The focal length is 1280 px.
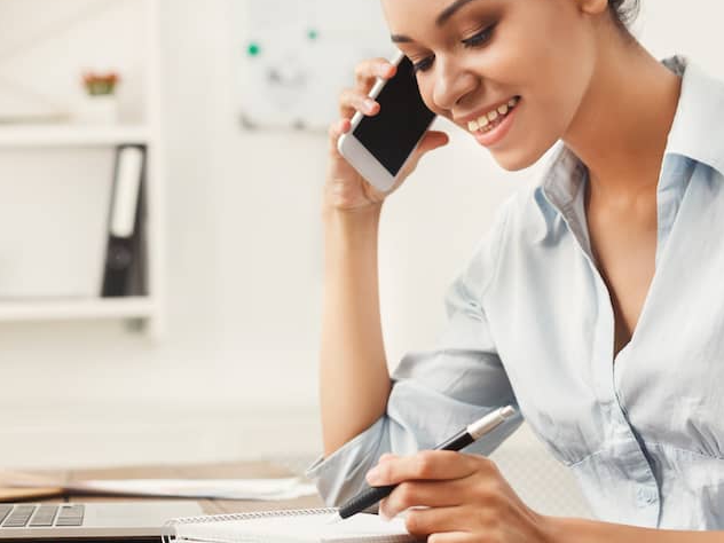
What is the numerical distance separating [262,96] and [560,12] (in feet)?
5.59

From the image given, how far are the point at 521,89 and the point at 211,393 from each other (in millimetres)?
1767

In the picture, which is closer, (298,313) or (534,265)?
(534,265)

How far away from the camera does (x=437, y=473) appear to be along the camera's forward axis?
2.58ft

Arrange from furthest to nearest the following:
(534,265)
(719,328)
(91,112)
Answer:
1. (91,112)
2. (534,265)
3. (719,328)

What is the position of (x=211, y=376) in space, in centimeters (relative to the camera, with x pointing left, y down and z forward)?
(32, 23, 274)

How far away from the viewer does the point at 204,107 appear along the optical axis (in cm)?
275

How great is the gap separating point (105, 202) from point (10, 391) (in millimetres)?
447

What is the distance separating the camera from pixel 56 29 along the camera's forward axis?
2666 mm

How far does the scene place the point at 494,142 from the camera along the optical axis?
3.67 feet

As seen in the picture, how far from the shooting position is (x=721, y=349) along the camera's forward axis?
101 centimetres

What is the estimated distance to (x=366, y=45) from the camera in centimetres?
277

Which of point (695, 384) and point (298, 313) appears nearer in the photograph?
point (695, 384)

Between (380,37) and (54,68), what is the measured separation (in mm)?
703

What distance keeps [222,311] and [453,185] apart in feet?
1.86

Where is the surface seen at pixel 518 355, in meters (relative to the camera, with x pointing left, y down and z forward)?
(-0.15, 0.08, 1.21)

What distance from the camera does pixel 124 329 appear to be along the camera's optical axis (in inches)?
107

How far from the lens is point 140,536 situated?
875 millimetres

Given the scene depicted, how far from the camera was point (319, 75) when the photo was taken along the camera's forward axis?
2.75 meters

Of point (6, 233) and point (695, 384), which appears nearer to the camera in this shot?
point (695, 384)

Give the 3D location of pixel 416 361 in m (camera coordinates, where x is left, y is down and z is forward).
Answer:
(-0.06, 0.09, 1.34)

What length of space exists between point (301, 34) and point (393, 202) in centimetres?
41

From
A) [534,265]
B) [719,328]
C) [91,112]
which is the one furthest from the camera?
[91,112]
